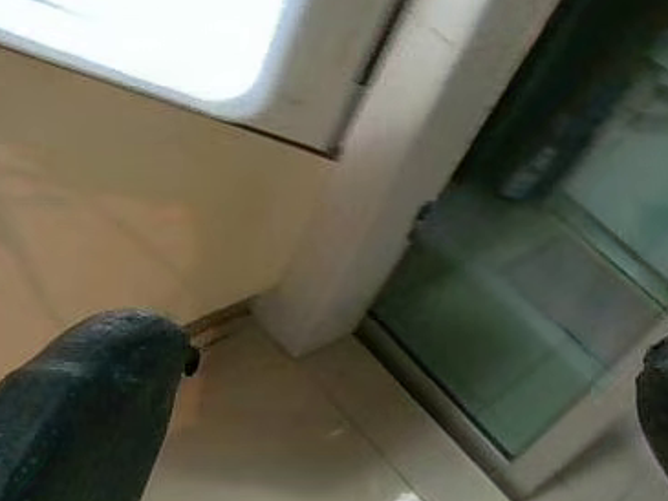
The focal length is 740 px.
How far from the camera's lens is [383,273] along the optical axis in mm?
1048

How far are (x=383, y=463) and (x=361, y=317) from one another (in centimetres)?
22.4

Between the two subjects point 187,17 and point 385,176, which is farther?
point 385,176

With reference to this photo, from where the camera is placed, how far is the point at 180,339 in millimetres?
98

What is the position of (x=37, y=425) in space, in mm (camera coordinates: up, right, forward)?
(-16, -27, 67)

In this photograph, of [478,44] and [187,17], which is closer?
[187,17]

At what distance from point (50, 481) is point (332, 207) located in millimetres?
913

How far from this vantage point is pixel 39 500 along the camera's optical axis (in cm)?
6.2

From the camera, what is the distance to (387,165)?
921mm

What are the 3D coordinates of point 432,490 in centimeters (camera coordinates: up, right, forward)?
(-33.4, 13.7, 101.0)

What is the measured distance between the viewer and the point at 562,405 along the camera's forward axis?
119.5 centimetres

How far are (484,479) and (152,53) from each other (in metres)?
0.920

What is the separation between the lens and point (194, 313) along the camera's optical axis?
918 millimetres

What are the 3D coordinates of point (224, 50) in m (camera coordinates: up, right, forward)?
(0.083, -0.045, 0.312)

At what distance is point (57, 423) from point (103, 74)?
247 mm

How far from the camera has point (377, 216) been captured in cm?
94.7

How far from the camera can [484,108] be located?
2.855 feet

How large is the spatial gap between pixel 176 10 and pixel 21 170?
31.8 cm

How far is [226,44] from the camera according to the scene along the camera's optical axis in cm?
31.3

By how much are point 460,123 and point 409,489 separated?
0.494 metres
